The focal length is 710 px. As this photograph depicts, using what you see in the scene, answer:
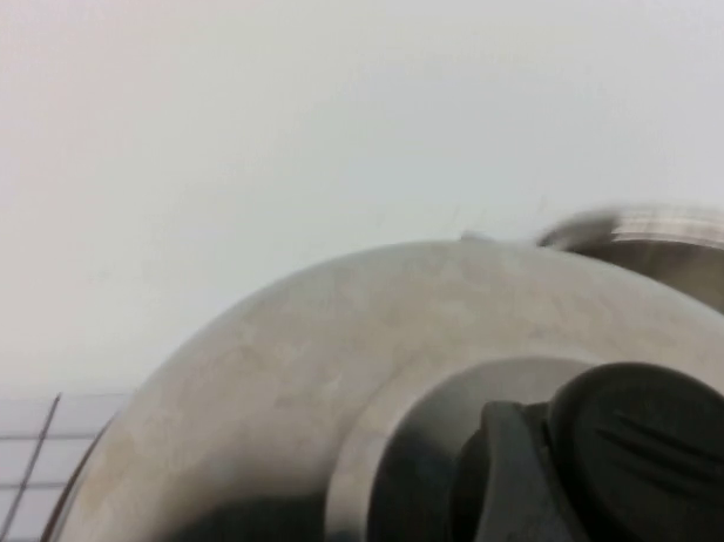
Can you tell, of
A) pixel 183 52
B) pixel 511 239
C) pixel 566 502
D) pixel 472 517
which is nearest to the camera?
pixel 566 502

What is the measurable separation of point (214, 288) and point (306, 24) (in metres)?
0.175

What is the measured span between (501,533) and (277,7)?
1.210ft

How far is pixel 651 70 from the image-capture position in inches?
17.56

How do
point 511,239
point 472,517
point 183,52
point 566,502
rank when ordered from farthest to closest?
point 511,239 → point 183,52 → point 472,517 → point 566,502

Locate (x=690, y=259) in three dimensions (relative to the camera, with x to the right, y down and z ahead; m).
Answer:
(0.223, -0.008, 0.485)

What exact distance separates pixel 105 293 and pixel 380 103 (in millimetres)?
211

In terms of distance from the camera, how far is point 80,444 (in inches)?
17.63

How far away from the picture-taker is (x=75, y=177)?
1.377 ft

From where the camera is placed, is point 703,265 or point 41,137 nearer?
point 41,137

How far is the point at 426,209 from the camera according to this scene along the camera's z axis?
0.464 metres

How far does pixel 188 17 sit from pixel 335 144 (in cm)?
10.8

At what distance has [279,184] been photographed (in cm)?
44.0

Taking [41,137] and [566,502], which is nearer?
[566,502]

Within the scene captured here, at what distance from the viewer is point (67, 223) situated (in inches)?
16.96

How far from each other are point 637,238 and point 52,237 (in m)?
0.380

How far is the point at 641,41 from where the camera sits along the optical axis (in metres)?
0.436

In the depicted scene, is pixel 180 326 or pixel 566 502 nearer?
pixel 566 502

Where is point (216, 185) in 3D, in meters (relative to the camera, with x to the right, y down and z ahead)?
(-0.089, -0.052, 0.434)

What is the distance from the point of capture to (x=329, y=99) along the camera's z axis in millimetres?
422

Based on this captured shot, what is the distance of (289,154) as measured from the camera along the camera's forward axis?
43.3 cm

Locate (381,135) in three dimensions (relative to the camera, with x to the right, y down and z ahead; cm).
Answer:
(1.2, -8.3, 43.7)

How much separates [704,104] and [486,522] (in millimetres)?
457
